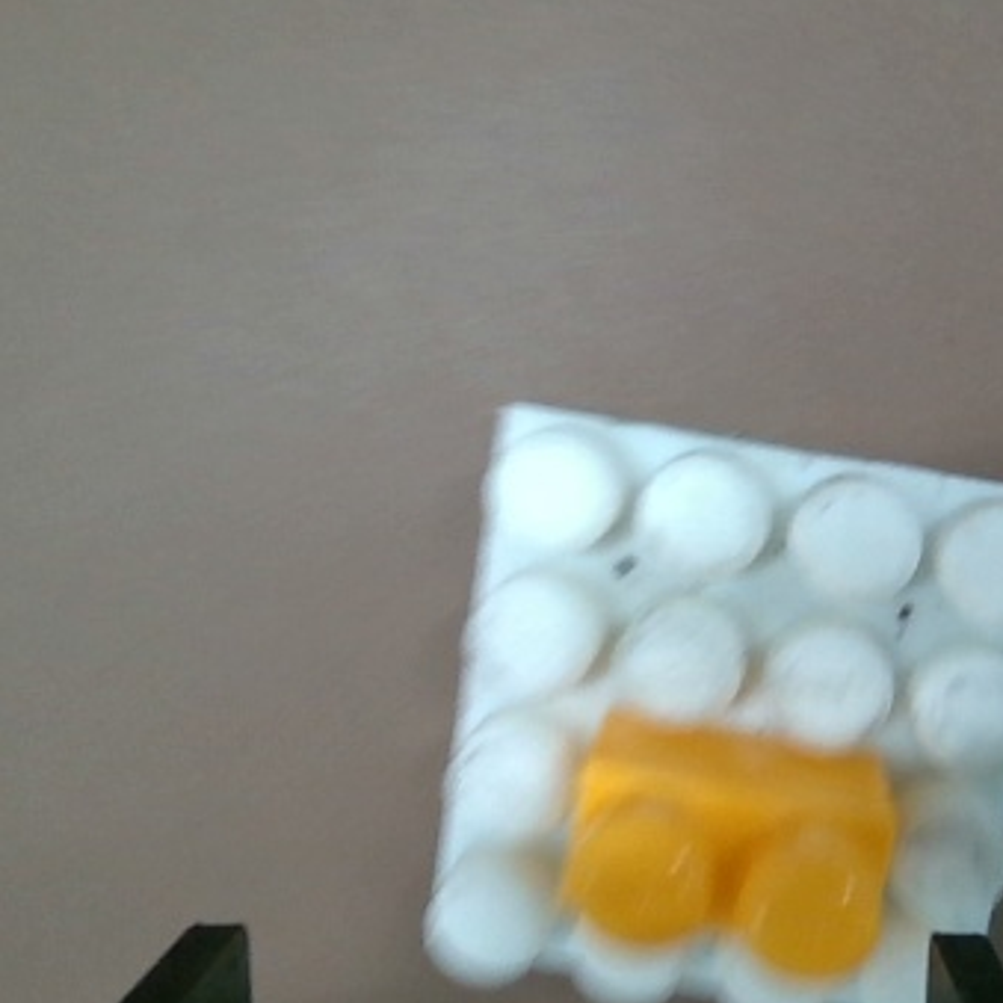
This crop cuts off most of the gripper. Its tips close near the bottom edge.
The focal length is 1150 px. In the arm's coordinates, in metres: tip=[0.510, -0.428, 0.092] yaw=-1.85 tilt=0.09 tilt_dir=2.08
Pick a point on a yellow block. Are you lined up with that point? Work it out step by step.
Yellow block: at (705, 826)
Going straight down, the gripper lands at: (627, 815)
Error right in the picture ≈ 0.014 m
Error up in the picture ≈ -0.004 m
Picture right, in the arm's axes = (cos(yaw), sin(yaw)) = (cos(-1.85), sin(-1.85)) = (-0.276, -0.961)
Picture up, in the arm's axes = (-sin(yaw), cos(yaw)) = (0.961, -0.276)
Move = error right * picture right + error up * picture up = 0.014 * (-0.276, -0.961) + (-0.004) * (0.961, -0.276) = (-0.008, -0.012) m
New position = tip + move = (0.510, -0.428) + (-0.008, -0.012) = (0.502, -0.440) m
Distance to move = sqrt((-0.008)^2 + (-0.012)^2) = 0.014 m
Lined up (within 0.02 m)? 0.014 < 0.02, so yes
